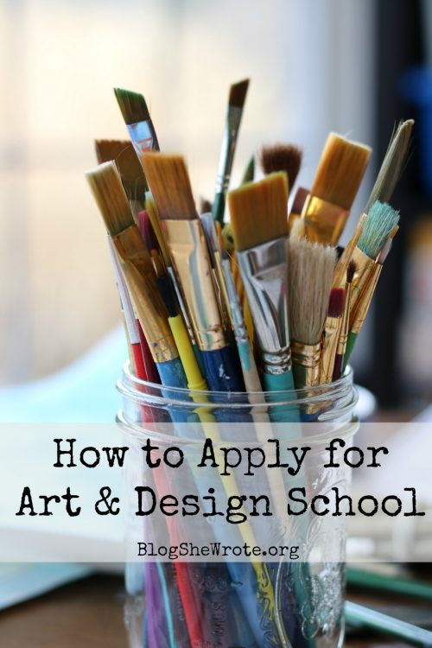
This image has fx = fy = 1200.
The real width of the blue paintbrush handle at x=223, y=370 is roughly 0.013 m.
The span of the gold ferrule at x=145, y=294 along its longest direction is 0.049 m.
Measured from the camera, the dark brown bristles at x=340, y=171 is 0.457 m away.
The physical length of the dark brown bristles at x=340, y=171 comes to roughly 0.025 m.
